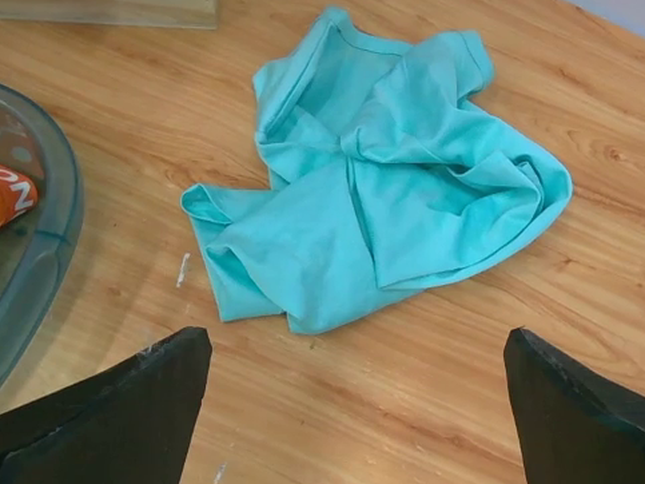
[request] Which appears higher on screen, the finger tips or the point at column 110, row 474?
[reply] In the frame, the finger tips appear higher than the point at column 110, row 474.
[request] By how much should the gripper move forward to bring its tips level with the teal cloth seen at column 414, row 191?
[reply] I'd say 240 mm.
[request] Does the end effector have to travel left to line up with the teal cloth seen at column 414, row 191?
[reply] No.
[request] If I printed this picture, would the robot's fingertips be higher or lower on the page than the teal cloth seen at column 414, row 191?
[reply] The robot's fingertips are lower in the picture.
